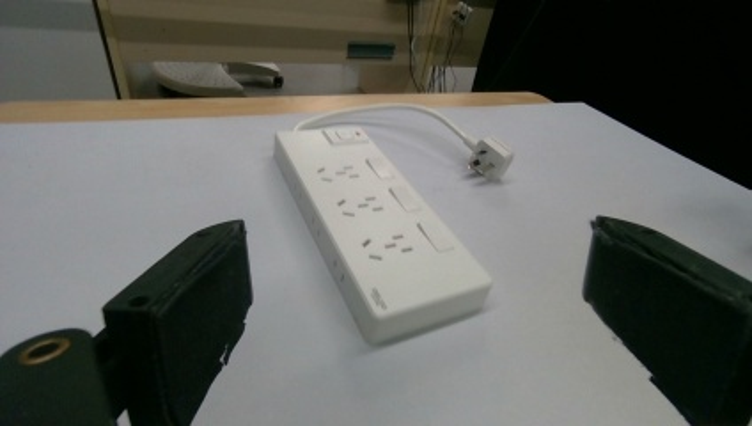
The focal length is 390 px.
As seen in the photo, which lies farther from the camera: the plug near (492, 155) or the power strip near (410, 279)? plug
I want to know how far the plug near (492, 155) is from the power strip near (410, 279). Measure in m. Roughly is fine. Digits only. 0.20
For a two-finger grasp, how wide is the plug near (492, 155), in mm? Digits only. 38
